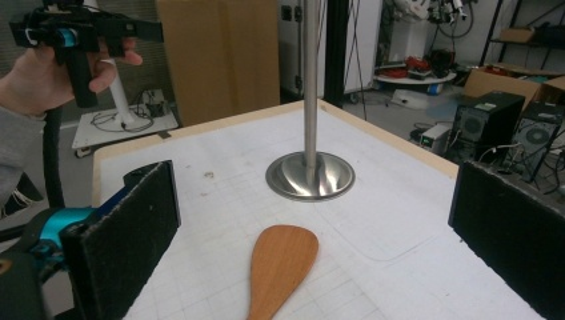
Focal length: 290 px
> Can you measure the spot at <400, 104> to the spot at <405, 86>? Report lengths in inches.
16.5
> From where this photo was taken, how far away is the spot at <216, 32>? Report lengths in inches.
70.3
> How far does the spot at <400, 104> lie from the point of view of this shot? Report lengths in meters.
2.512
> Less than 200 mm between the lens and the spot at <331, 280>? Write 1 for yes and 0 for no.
0
